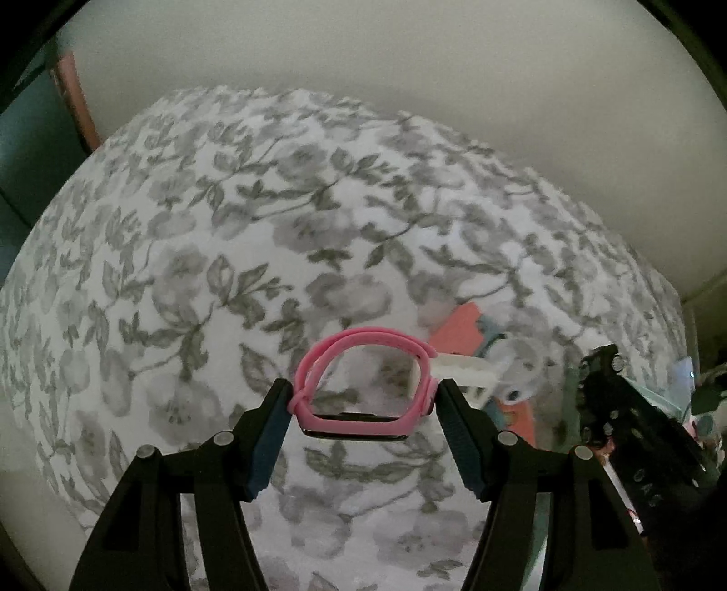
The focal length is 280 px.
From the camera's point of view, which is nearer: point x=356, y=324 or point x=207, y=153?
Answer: Between point x=356, y=324 and point x=207, y=153, the one that comes first in depth is point x=356, y=324.
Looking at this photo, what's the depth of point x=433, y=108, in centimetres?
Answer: The estimated depth of point x=433, y=108 from the camera is 35.6 cm.
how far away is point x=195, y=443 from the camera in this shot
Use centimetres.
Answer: Point x=195, y=443 has a depth from the camera of 16.7 cm.
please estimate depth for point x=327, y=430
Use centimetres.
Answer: Point x=327, y=430 appears at a camera distance of 10.3 cm.
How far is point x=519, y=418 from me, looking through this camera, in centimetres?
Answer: The distance from the camera to point x=519, y=418 is 17.9 cm.
